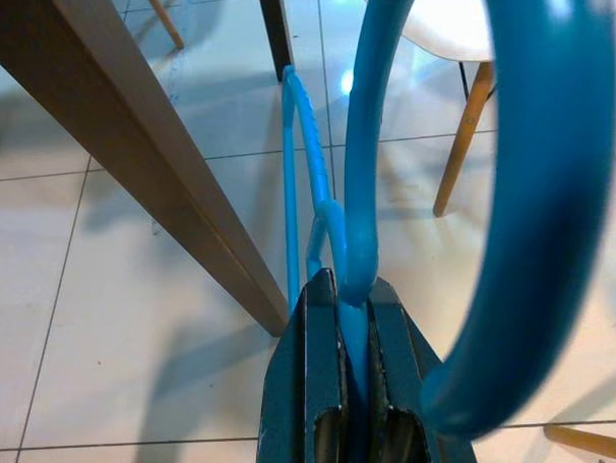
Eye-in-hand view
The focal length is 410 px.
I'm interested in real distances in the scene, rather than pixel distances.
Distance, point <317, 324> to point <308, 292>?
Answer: 0.4 inches.
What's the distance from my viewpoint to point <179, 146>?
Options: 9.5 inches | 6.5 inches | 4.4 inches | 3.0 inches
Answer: 9.5 inches
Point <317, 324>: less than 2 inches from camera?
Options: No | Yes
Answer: No
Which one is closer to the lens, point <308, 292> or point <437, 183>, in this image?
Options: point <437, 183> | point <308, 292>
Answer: point <308, 292>
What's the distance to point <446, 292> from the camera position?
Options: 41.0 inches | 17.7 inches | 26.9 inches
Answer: 26.9 inches
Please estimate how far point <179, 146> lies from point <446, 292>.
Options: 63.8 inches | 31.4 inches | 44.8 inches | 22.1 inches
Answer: 22.1 inches
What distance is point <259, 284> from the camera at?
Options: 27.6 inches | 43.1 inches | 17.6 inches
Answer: 17.6 inches
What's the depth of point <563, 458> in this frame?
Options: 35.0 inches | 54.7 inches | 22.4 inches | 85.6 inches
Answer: 22.4 inches
